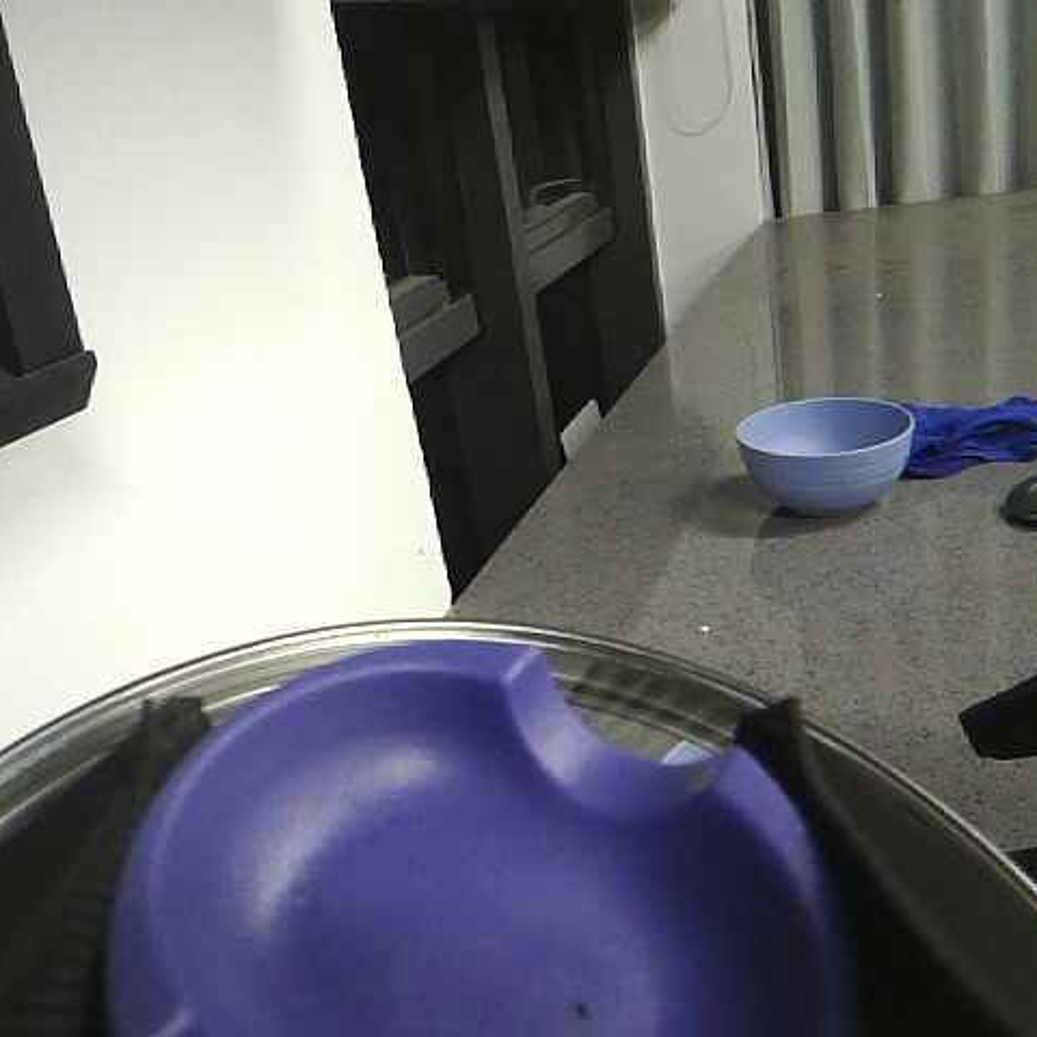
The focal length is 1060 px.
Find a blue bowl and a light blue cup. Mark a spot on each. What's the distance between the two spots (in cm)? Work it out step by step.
Blue bowl: at (407, 847), depth ≈ 9.6 cm
Light blue cup: at (806, 459), depth ≈ 88.0 cm
Offset across the image ≈ 28.1 cm
Depth offset = 88.0 - 9.6 = 78.4 cm
Straight-line distance = √(offset across the image² + depth offset²) = √(28.1² + 78.4²) = 83.3 cm
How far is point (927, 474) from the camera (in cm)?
97.2
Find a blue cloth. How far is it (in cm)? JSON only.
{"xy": [1018, 431], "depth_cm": 97.4}
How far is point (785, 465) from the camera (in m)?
0.894
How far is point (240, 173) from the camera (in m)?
0.619
